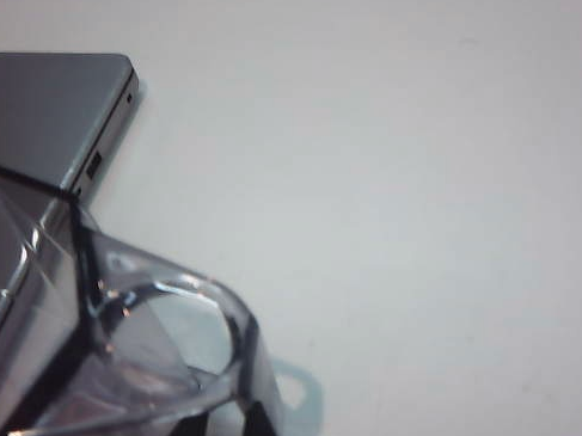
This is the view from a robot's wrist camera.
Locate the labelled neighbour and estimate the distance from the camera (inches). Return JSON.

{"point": null, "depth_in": null}

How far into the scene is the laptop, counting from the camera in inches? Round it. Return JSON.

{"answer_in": 11}

